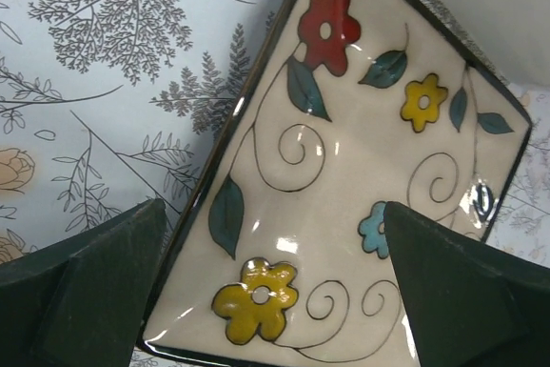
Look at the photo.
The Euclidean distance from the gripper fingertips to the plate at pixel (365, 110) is 8.9 cm.
